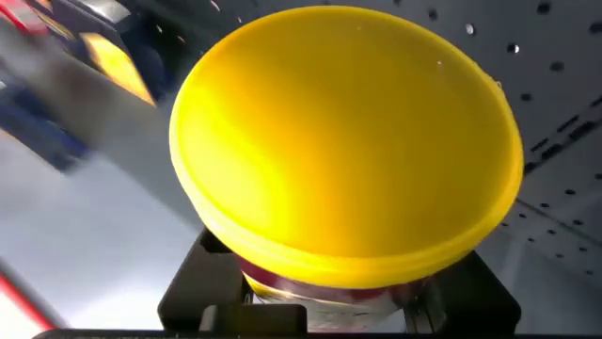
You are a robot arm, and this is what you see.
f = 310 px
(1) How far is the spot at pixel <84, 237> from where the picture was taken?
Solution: From the viewpoint of this photo, the spot at pixel <84, 237> is 31.6 centimeters away.
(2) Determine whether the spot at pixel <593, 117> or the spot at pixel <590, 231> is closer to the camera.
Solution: From the camera's viewpoint, the closer of the spot at pixel <593, 117> and the spot at pixel <590, 231> is the spot at pixel <593, 117>.
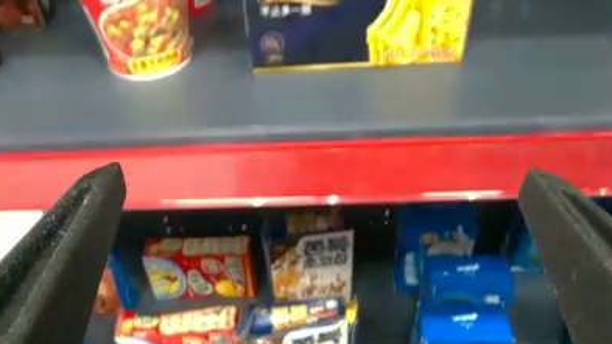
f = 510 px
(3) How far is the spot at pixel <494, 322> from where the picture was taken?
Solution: From the viewpoint of this photo, the spot at pixel <494, 322> is 53.7 centimeters away.
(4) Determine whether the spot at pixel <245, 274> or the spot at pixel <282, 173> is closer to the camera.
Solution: From the camera's viewpoint, the closer of the spot at pixel <245, 274> and the spot at pixel <282, 173> is the spot at pixel <282, 173>.
